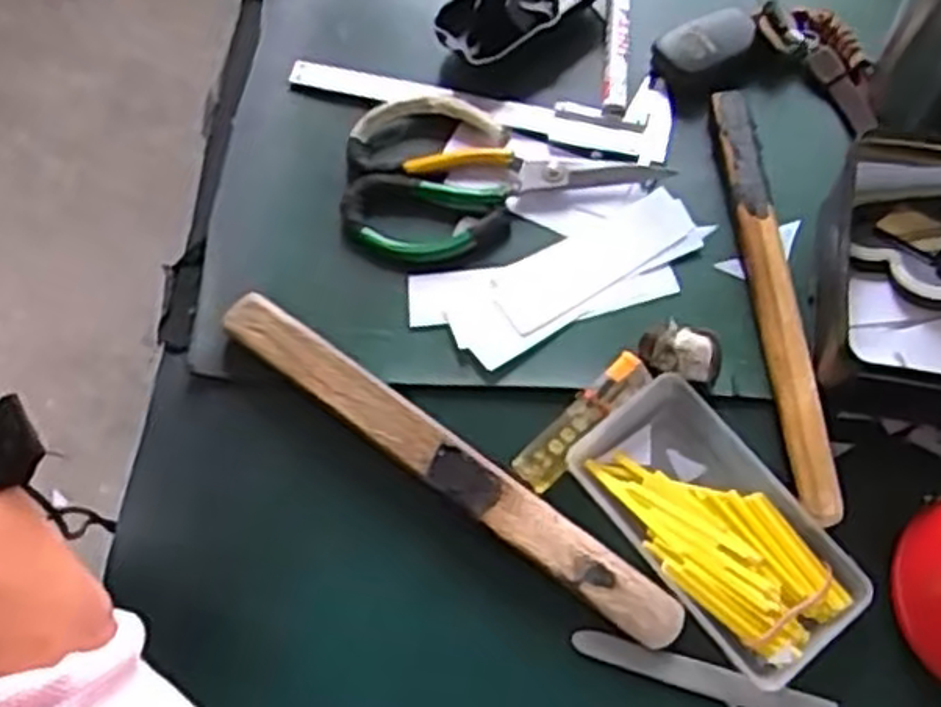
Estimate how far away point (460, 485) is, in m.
0.501
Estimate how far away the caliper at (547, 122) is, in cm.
60.6
